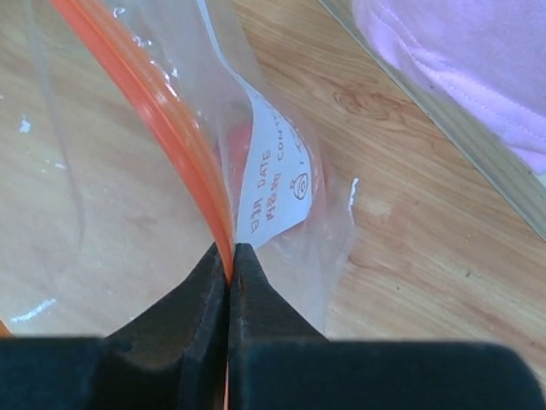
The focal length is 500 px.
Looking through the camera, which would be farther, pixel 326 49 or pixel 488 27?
pixel 326 49

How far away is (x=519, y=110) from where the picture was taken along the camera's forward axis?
0.607ft

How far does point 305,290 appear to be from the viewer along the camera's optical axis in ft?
1.231

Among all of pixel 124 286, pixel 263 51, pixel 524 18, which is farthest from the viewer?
pixel 263 51

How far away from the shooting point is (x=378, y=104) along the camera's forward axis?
0.395 metres

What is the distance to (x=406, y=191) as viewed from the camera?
39.1 centimetres

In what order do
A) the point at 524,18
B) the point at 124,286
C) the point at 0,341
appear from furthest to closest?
the point at 124,286 → the point at 524,18 → the point at 0,341

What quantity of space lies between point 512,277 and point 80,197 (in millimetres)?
335

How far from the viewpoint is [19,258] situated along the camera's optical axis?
35.5 cm

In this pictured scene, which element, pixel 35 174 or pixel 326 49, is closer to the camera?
pixel 35 174

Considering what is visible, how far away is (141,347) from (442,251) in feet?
1.148

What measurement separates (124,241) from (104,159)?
0.064 meters

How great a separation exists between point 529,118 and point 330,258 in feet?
0.701

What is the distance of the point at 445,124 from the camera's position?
1.276ft

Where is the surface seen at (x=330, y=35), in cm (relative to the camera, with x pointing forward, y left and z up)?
(39.7, -4.5, 13.6)

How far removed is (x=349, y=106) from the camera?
1.288ft

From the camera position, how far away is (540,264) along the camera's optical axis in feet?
1.301

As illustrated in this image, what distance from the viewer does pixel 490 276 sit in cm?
39.2

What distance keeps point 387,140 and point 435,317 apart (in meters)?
0.140

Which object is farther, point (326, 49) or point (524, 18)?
point (326, 49)

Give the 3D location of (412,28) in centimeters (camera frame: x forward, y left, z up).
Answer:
(18.7, -5.2, 6.6)

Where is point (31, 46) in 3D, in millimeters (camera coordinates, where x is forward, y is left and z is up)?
(371, 186, 122)

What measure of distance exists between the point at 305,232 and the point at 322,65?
0.133 metres
